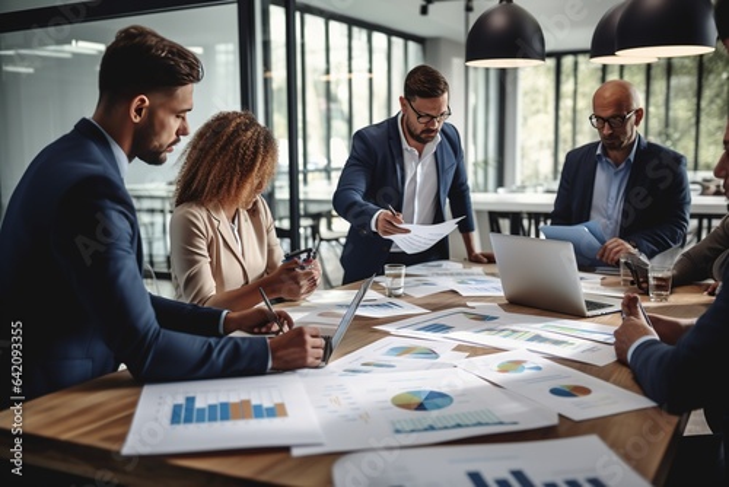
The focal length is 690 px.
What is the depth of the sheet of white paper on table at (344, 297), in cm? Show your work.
Endpoints: (307, 297), (386, 297)
Physical size ≈ 26.9 cm
Apparent size = 386 - 307 = 79 px
Depth = focal length · physical size / apparent size = 690 · 26.9 / 79 = 234.9 cm
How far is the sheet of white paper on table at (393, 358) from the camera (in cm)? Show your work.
Endpoints: (297, 371), (458, 362)
Physical size ≈ 36.7 cm
Apparent size = √((458 - 297)² + (371 - 362)²) = 161 px
Depth = focal length · physical size / apparent size = 690 · 36.7 / 161 = 157.3 cm
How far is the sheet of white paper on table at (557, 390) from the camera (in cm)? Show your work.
Endpoints: (459, 365), (654, 406)
Physical size ≈ 39.7 cm
Apparent size = √((654 - 459)² + (406 - 365)²) = 199 px
Depth = focal length · physical size / apparent size = 690 · 39.7 / 199 = 137.7 cm
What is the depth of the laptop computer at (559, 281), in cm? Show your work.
Endpoints: (501, 286), (621, 301)
Physical size ≈ 36.3 cm
Apparent size = √((621 - 501)² + (301 - 286)²) = 121 px
Depth = focal length · physical size / apparent size = 690 · 36.3 / 121 = 207.0 cm
